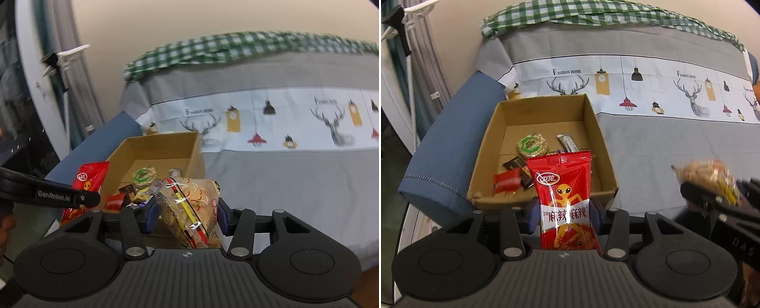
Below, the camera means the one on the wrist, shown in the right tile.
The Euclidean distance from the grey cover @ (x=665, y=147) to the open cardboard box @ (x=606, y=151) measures 30.2cm.
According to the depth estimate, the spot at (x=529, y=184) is 40.7cm from the camera.
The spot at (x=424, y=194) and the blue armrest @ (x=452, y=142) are 15.0cm apart.
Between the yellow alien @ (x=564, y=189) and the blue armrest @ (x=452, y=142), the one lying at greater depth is the blue armrest.
